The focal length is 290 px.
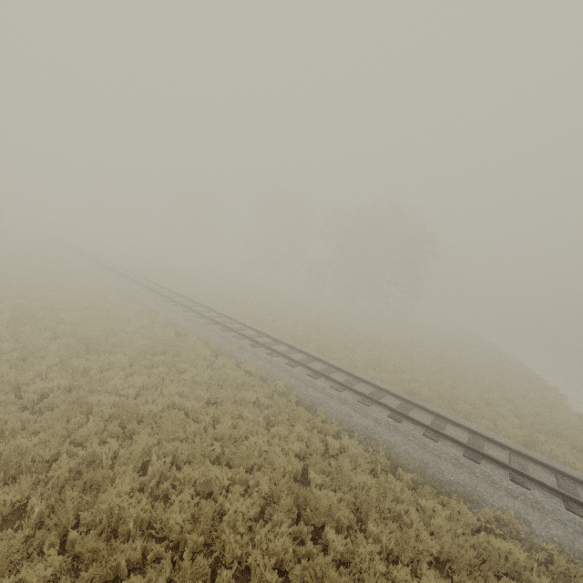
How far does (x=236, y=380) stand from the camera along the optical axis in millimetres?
11445

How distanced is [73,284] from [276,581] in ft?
68.4

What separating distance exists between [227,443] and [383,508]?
4091mm

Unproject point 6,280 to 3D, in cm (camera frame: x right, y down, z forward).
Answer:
(-1662, -66, 1702)

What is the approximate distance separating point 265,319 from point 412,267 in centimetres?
2280

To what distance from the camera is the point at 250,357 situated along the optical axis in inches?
536

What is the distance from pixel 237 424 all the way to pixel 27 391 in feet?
19.4

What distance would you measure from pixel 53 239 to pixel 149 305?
31.1 metres

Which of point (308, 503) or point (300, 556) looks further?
point (308, 503)

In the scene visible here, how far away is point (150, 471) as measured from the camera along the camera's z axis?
6.27 m

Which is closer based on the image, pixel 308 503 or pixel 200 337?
pixel 308 503

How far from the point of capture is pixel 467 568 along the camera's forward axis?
6.12 metres

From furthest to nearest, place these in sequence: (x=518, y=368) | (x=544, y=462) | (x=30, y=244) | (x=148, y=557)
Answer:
(x=30, y=244), (x=518, y=368), (x=544, y=462), (x=148, y=557)

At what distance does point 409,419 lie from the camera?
34.7ft

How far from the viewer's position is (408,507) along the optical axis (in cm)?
699

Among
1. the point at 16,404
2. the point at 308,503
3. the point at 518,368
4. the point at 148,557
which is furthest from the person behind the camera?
the point at 518,368

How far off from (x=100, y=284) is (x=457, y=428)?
23.1m

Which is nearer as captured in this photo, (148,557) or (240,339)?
(148,557)

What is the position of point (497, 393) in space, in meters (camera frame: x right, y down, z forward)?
(12.62, 6.27, 17.83)
